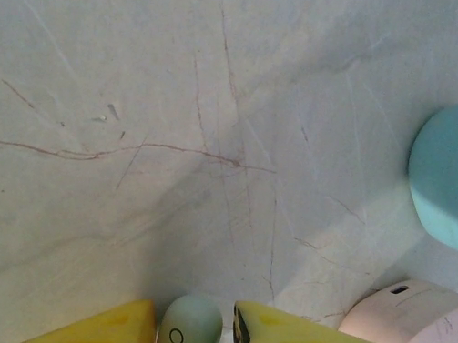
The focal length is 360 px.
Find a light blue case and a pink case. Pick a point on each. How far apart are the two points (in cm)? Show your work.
Light blue case: at (452, 178), depth ≈ 11.2 cm
Pink case: at (412, 329), depth ≈ 11.8 cm
Gap in the image plane ≈ 5.1 cm
Depth gap = 11.8 - 11.2 = 0.6 cm
Distance = √(gap in the image plane² + depth gap²) = √(5.1² + 0.6²) = 5.1 cm
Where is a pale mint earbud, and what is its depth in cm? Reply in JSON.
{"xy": [189, 337], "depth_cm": 8.2}
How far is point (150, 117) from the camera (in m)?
0.08
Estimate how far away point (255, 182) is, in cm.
9.8
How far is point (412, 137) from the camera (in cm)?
12.5
